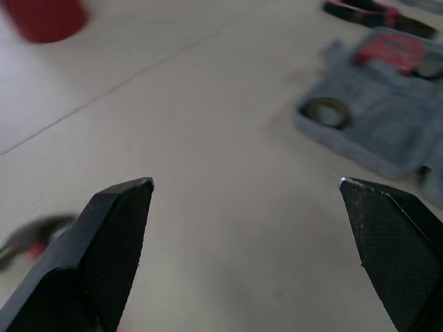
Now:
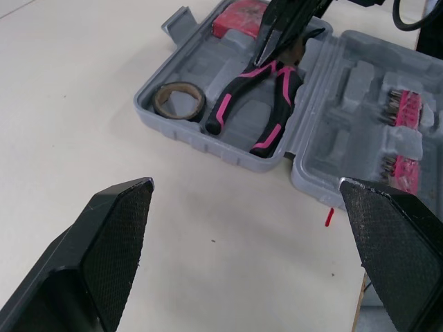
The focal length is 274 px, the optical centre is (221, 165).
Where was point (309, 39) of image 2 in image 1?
out of view
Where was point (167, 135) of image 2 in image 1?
[313, 137]
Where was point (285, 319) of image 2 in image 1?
hidden
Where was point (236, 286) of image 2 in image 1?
hidden
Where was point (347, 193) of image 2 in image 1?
on the gripper
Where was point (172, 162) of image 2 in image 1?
[315, 158]
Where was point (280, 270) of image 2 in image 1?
hidden
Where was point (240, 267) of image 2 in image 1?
hidden
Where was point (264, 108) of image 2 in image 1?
[401, 127]
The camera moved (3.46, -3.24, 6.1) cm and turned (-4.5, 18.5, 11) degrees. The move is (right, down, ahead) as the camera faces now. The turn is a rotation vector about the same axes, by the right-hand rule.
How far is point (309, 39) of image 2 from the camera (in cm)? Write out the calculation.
In image 1: out of view, so can't triangulate
Depth ≈ 27.4 cm
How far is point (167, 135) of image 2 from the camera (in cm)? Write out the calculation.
In image 1: (313, 137)
Lens distortion: small
Without the rotation = (313, 137) rotated by (4.5, -18.5, -11) degrees = (214, 109)
Disparity in x = 214 - 167 = 47 px
Pixels from centre = 214 - 221 = -7 px
Depth = (focal length * move right - pixels from centre * move ahead) / disparity = (274 * 3.46 - (-7) * 6.1) / 47 = (948.04 - (-42.7)) / 47 = 990.74 / 47 = 21.1 cm
